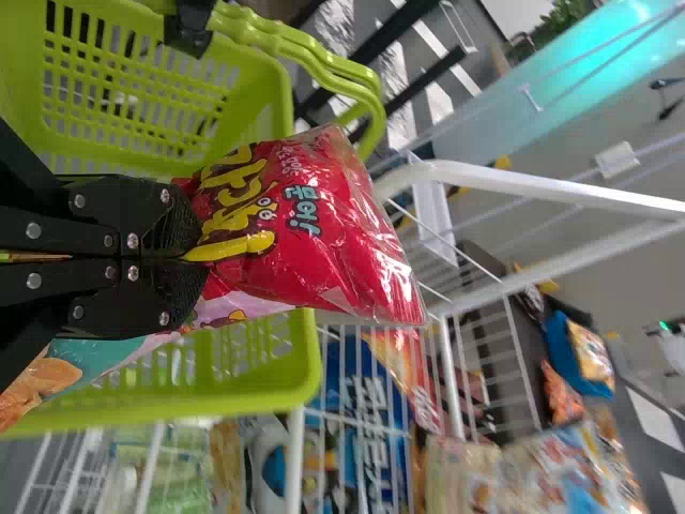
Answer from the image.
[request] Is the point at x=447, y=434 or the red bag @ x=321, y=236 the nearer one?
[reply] The red bag @ x=321, y=236
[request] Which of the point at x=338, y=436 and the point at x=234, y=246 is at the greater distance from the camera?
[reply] The point at x=338, y=436
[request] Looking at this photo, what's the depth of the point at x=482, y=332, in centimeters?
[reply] 112.2 centimeters
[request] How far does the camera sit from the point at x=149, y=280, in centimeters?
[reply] 15.2 centimeters
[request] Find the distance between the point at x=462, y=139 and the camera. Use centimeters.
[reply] 217.9 centimeters
